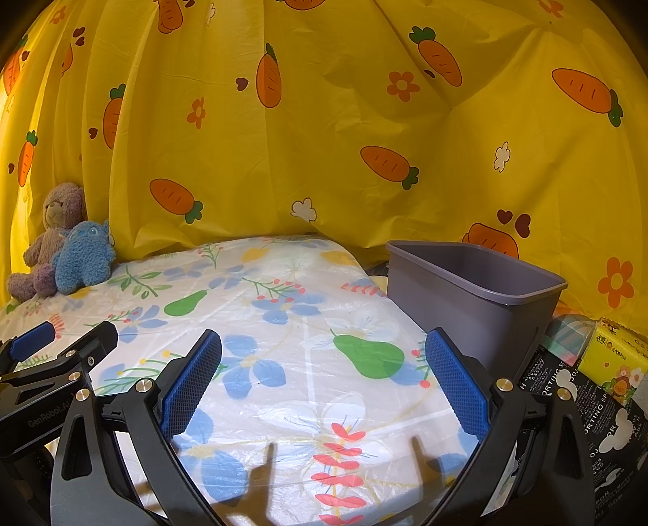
Depth to point (205, 153), please.
A: 24.8 centimetres
B: 50.8 centimetres
B
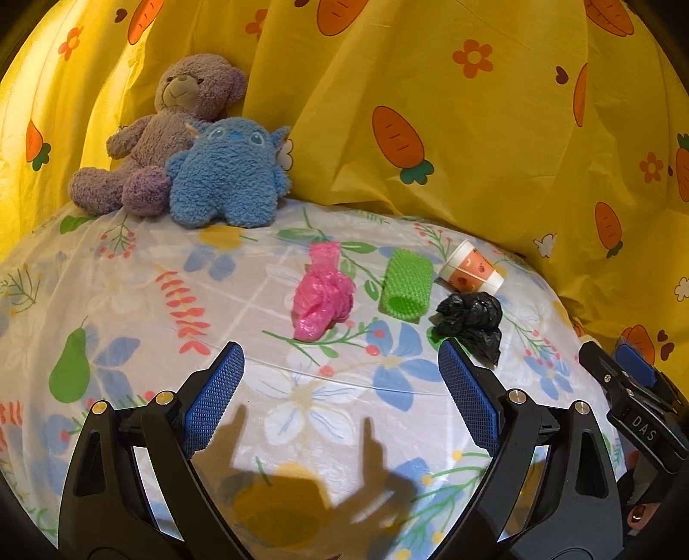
Depth to point (122, 329), please.
A: 18.0 centimetres
B: 26.2 centimetres
A
